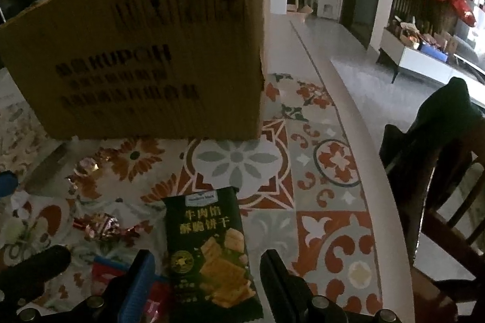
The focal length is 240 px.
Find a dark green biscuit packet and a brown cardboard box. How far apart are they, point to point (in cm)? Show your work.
Dark green biscuit packet: pixel (209, 271), depth ≈ 13.1 cm
Brown cardboard box: pixel (156, 49), depth ≈ 13.9 cm
Offset across the image ≈ 14.2 cm
Depth offset = 13.9 − 13.1 = 0.8 cm
Straight-line distance = √(offset across the image² + depth offset²) = √(14.2² + 0.8²) = 14.2 cm
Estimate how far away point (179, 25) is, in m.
0.123
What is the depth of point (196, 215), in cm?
14.9
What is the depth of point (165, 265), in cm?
15.7
